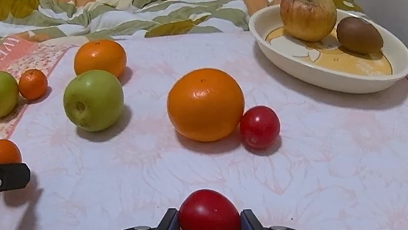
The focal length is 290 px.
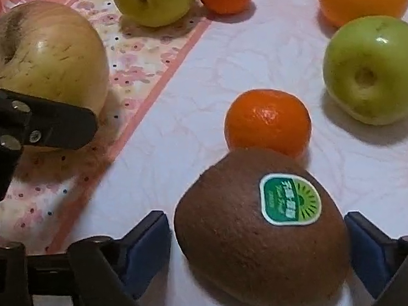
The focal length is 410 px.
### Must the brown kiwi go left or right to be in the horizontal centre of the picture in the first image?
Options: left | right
left

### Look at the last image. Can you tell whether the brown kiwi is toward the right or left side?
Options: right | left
right

